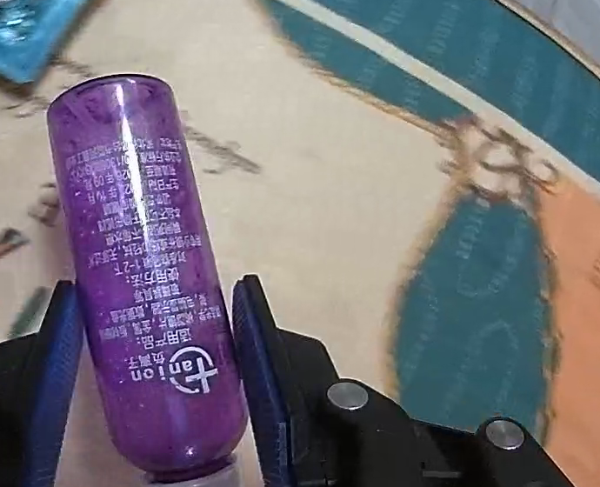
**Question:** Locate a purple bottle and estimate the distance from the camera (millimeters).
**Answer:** (150, 276), 104 mm

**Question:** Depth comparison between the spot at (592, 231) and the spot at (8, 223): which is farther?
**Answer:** the spot at (592, 231)

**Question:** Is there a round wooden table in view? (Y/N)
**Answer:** N

